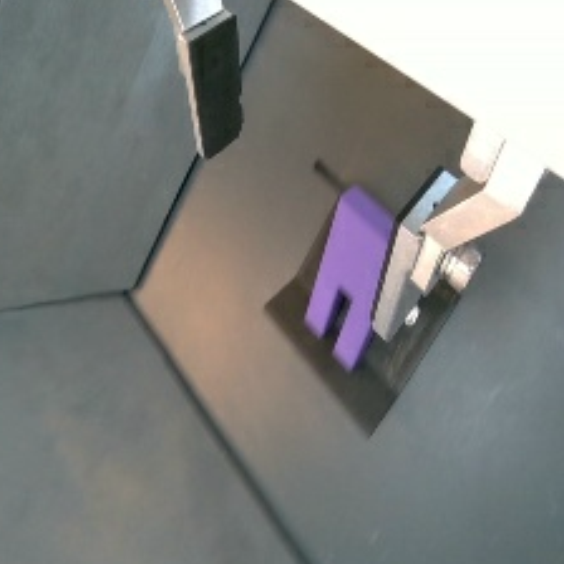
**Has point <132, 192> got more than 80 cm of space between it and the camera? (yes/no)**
No.

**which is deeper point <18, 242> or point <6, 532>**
Point <18, 242>.

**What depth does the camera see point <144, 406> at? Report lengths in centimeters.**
40.2 cm.

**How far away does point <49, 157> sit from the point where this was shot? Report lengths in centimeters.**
39.8 cm.

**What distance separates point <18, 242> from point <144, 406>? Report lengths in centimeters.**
19.4 cm.

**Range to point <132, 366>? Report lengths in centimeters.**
42.2 cm.

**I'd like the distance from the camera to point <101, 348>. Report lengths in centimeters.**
42.8 cm.

